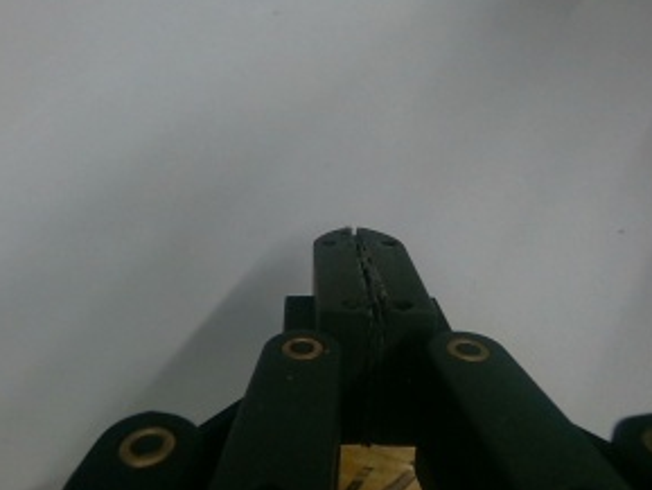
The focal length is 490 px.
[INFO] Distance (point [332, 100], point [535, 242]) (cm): 7.5
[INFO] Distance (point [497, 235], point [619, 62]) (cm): 8.9
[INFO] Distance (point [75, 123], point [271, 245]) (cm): 6.8
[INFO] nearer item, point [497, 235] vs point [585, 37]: point [497, 235]
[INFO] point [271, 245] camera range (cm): 13.3
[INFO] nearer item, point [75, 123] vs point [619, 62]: point [75, 123]
